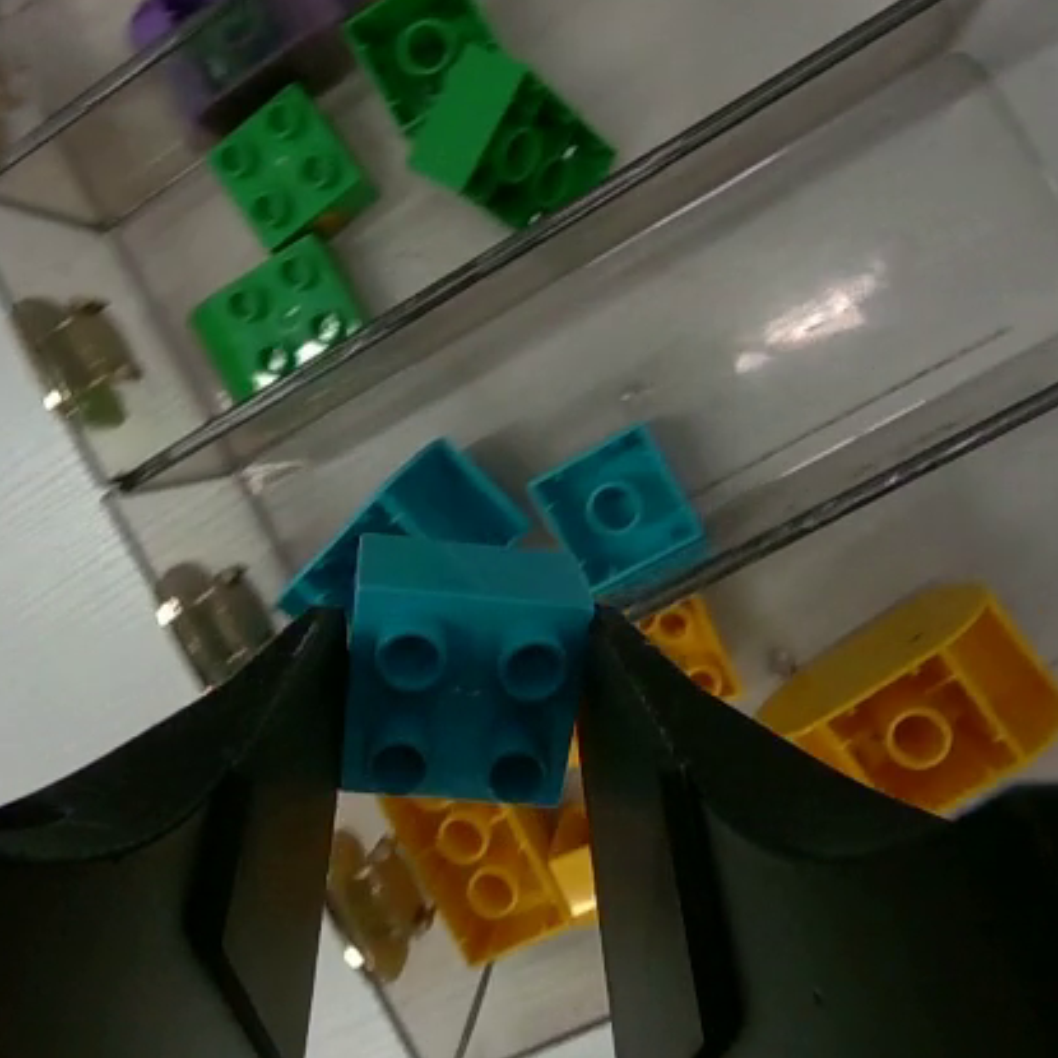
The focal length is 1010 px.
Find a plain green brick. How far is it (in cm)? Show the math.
Location: (503, 141)
Opposite edges: (481, 206), (548, 88)
Apparent size = √((548 − 481)² + (206 − 88)²) = 136 px
True size ≈ 3.0 cm
Depth = focal length × true size / apparent size = 1010 × 3.0 / 136 = 22.3 cm
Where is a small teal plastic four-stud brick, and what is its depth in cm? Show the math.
Location: (470, 633)
Opposite edges: (455, 800), (478, 546)
Apparent size = √((478 − 455)² + (800 − 546)²) = 255 px
True size ≈ 3.5 cm
Depth = focal length × true size / apparent size = 1010 × 3.5 / 255 = 13.9 cm
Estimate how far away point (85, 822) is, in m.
0.072
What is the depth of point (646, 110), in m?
0.256
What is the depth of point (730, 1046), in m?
0.065
